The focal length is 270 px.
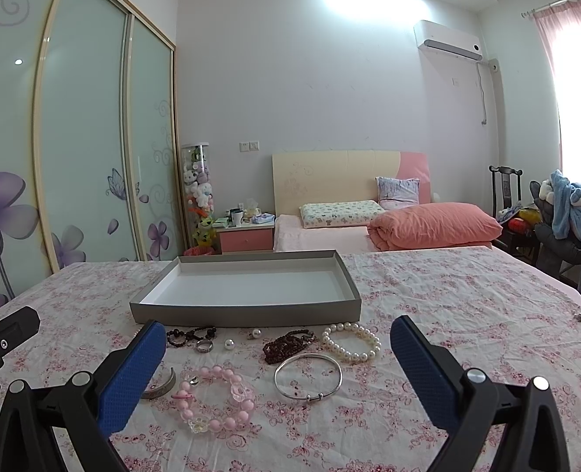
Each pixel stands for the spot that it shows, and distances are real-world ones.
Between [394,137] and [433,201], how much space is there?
0.719 metres

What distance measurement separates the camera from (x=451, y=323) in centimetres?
30.5

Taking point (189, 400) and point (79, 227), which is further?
point (79, 227)

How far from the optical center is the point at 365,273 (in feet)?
1.625

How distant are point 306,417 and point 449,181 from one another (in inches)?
113.08

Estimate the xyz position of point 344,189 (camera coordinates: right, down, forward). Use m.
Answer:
(0.484, -0.415, 2.354)

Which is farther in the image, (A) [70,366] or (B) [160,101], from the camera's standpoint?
(B) [160,101]

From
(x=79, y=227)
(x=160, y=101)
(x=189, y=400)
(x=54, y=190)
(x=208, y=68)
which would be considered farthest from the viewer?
(x=208, y=68)

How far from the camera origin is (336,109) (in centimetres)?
225.5

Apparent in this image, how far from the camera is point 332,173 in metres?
2.331

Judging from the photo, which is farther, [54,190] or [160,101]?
[160,101]

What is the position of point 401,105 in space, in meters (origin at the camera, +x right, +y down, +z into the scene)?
(1.084, -1.260, 2.243)

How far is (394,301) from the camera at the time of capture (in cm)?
38.4

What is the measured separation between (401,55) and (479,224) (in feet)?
6.472

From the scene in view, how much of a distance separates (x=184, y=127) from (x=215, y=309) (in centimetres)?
239.9

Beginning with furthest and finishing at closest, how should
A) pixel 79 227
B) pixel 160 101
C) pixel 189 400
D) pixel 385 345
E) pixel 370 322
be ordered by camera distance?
pixel 160 101 → pixel 79 227 → pixel 370 322 → pixel 385 345 → pixel 189 400

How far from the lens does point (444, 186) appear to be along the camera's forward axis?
96.24 inches

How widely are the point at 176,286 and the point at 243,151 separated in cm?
207.0

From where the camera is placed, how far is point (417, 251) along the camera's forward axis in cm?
58.5

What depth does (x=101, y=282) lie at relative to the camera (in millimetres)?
485

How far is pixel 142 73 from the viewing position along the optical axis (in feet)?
5.063

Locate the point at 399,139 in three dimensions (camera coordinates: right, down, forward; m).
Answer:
(1.053, -0.925, 2.328)

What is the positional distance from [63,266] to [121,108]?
1.083 m
